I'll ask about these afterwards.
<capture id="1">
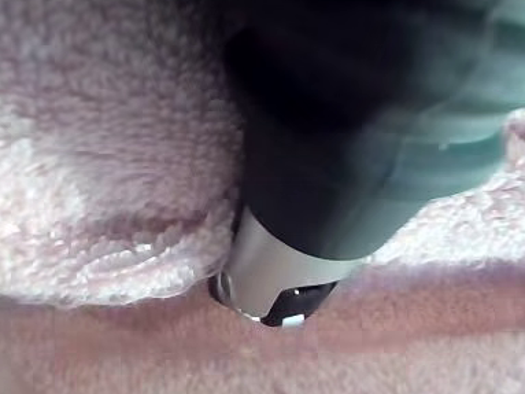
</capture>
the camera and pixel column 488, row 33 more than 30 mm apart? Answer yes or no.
yes

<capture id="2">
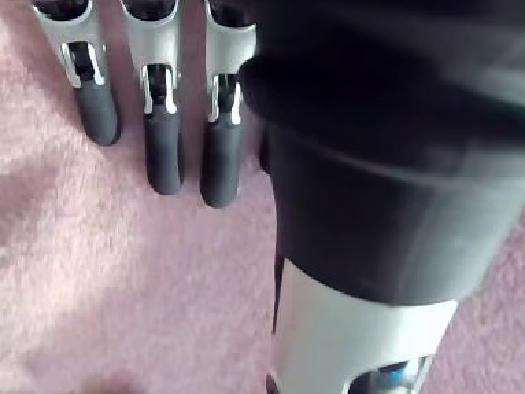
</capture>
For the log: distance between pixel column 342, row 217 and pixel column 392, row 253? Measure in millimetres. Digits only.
10

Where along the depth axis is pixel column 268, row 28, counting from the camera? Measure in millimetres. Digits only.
62

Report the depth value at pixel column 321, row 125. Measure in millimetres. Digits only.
63

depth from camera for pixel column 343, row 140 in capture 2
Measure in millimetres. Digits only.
62

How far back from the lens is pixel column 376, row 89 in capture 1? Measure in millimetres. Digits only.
81

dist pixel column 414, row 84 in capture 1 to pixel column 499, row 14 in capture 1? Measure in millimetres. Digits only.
17

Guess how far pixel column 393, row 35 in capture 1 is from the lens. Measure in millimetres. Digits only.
70

